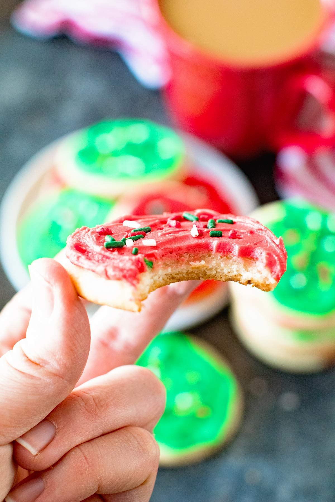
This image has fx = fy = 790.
If I drew a straight line from the red frosted cookie seen at (x=170, y=255) to the point at (x=308, y=400), how long would it be (centimetres)? Round it. Don't use digits.
Eighteen centimetres
Please report the distance between the lens and the red frosted cookie seen at (x=170, y=255). I need it in centimetres. Round it. Don't use digits.
Twenty-three centimetres
In terms of distance from the camera, by what margin does the point at (x=160, y=72) exceed the point at (x=191, y=199) (centimetres)? Round it. Don't use digits.
Eight centimetres
How far off is the green frosted cookie seen at (x=192, y=397) from whoever took this picture (centimetres)? Round it. Don't use digits.
Thirty-seven centimetres
